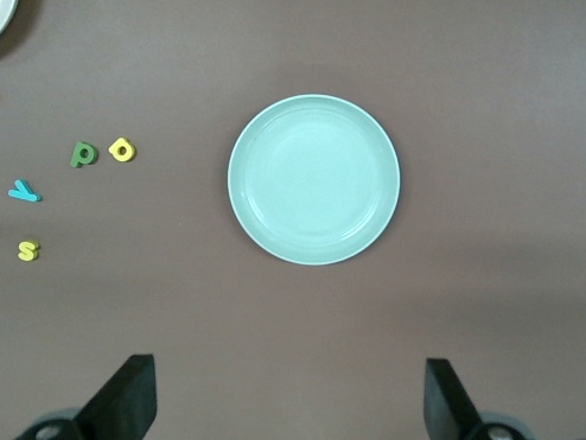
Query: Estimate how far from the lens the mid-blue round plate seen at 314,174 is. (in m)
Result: 0.551 m
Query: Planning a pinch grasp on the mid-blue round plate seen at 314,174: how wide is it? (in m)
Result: 0.197 m
